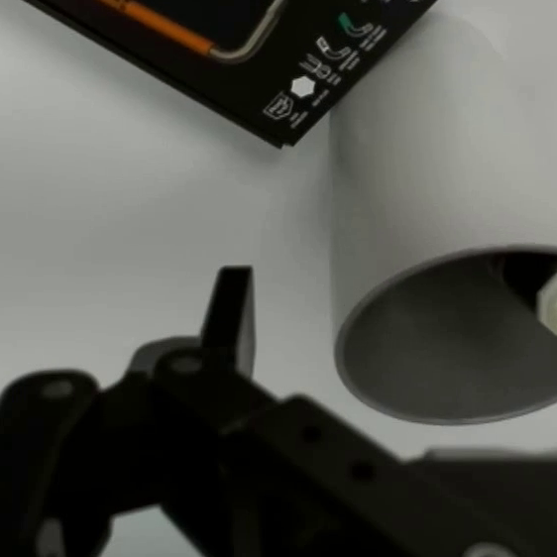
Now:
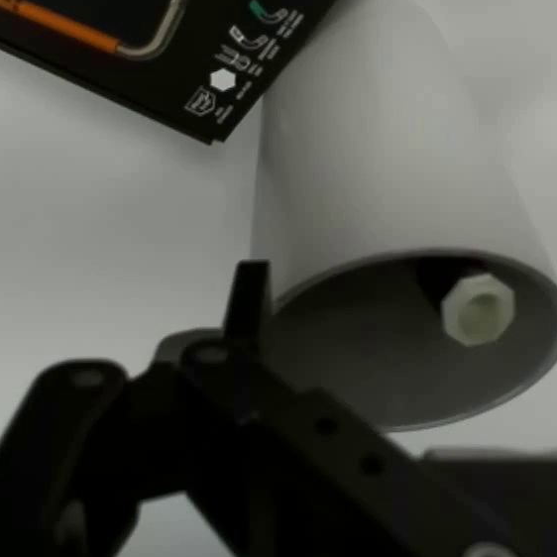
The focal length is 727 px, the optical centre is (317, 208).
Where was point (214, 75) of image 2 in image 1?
[295, 82]
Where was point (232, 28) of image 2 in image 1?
[319, 38]
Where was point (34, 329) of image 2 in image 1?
[69, 324]
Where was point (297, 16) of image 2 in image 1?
[381, 31]
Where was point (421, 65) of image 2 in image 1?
[492, 84]
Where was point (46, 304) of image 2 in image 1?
[85, 300]
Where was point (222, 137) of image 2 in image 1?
[292, 141]
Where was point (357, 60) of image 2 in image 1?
[434, 76]
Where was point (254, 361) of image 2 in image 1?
on the gripper
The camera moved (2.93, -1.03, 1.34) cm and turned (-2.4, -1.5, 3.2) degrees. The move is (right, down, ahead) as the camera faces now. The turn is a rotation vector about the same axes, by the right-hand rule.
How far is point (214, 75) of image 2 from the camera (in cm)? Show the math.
Match in image 1: (295, 82)
Lens distortion: small
Corrected for the turn = (295, 82) rotated by (2.4, 1.5, -3.2) degrees = (306, 51)
Parallax in x = 306 − 214 = 92 px
Pixels from centre = 306 − 317 = -11 px
Depth = (focal length × move right − pixels from centre × move ahead) / parallax = (727 × 2.93 − (-11) × 1.34) / 92 = (2130.11 − (-14.74)) / 92 = 2144.85 / 92 = 23.3 cm
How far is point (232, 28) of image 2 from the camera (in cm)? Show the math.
Match in image 1: (319, 38)
Lens distortion: small
Corrected for the turn = (319, 38) rotated by (2.4, 1.5, -3.2) degrees = (328, 5)
Parallax in x = 328 − 232 = 96 px
Pixels from centre = 328 − 317 = 11 px
Depth = (focal length × move right − pixels from centre × move ahead) / parallax = (727 × 2.93 − 11 × 1.34) / 96 = (2130.11 − 14.74) / 96 = 2115.37 / 96 = 22.0 cm
